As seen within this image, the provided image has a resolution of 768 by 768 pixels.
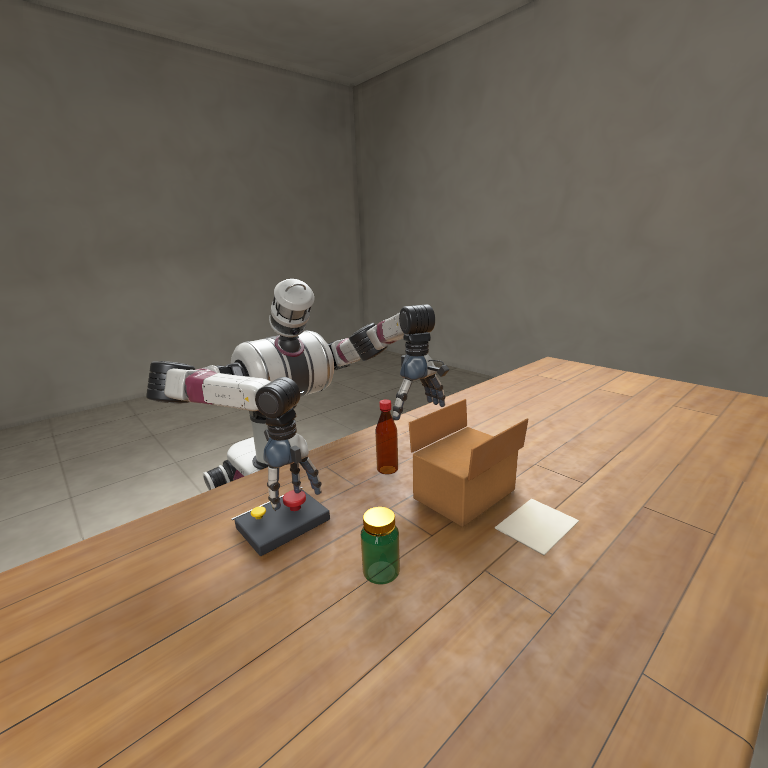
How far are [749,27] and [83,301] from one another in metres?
5.234

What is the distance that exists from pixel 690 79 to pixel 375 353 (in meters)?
3.144

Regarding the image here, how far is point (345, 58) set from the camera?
4203 millimetres

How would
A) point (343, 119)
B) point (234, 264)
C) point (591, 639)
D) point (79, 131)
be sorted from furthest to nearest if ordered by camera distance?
point (343, 119)
point (234, 264)
point (79, 131)
point (591, 639)

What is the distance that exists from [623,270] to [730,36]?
4.777 feet

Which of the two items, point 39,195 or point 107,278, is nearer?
point 39,195

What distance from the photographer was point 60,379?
12.203 feet

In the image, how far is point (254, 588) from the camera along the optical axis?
0.791m

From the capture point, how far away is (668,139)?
2.866 metres

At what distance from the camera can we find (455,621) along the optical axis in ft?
2.324

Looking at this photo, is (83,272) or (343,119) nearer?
(83,272)

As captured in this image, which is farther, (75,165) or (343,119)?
(343,119)

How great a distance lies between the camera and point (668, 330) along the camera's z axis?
313.8cm

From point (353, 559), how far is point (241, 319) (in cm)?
430.2

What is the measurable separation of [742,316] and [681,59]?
175.2 cm

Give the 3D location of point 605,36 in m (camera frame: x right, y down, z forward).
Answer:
(1.612, -2.529, 2.994)

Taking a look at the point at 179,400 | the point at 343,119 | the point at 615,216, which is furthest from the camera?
the point at 343,119

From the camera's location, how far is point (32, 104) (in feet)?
10.548

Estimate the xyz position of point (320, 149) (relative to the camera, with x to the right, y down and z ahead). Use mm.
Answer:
(-754, -2784, 4883)

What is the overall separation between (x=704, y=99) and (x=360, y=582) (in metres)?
3.621

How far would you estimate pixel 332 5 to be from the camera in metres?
3.262

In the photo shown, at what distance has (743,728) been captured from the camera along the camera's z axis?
21.35 inches

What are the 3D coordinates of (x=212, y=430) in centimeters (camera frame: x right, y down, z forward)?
(-140.5, 38.1, 337.0)
